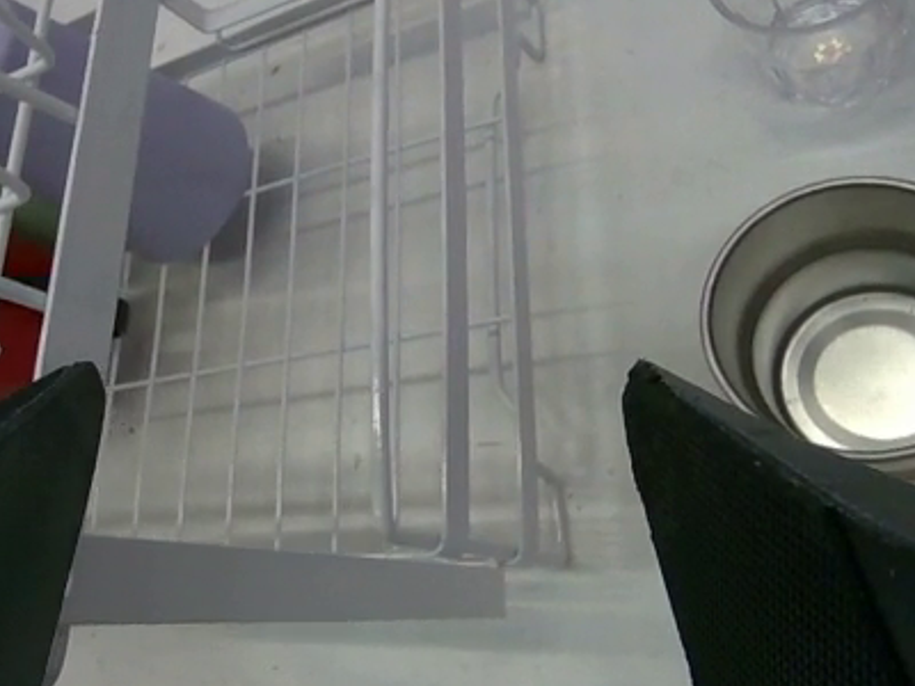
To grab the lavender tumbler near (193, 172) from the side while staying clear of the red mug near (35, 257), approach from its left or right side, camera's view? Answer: right
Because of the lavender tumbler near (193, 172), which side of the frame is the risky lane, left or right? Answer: left
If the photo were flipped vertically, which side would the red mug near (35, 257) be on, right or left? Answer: left
